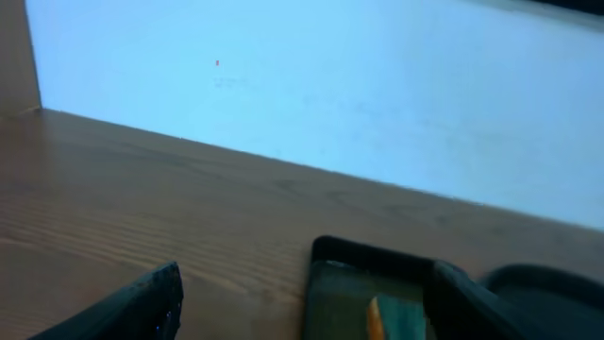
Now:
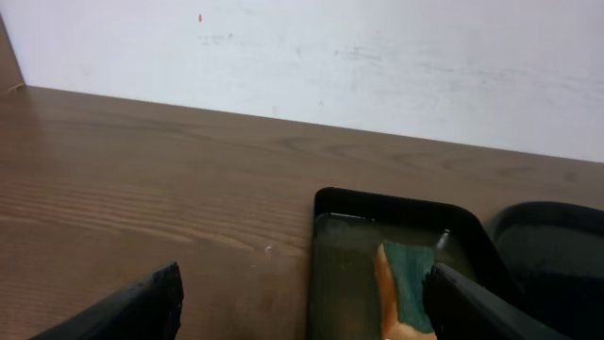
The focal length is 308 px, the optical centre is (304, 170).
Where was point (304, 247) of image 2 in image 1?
[298, 295]
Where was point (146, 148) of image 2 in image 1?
[151, 180]
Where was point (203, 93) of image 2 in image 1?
[211, 129]
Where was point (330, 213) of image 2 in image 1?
[326, 261]
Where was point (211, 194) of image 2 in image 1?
[211, 231]
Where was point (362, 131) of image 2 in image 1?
[361, 179]
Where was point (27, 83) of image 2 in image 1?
[44, 106]
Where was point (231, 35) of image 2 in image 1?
[244, 80]
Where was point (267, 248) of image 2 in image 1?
[261, 293]
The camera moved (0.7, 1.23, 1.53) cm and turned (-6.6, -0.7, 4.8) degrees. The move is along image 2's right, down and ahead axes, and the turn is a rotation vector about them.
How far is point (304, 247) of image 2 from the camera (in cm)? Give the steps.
Match in image 1: (298, 295)
Lens distortion: small
With the camera's turn undone = (298, 295) rotated by (6.6, 0.7, -4.8) degrees = (311, 255)
Shift in y = 255 - 247 = 8 px, too small to triangulate
Depth: about 32.5 cm
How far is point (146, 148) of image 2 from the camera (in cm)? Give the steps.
Match in image 1: (151, 180)
Lens distortion: small
With the camera's turn undone = (151, 180) rotated by (6.6, 0.7, -4.8) degrees = (155, 157)
Shift in x = 155 - 146 = 9 px, too small to triangulate
Depth: about 45.4 cm
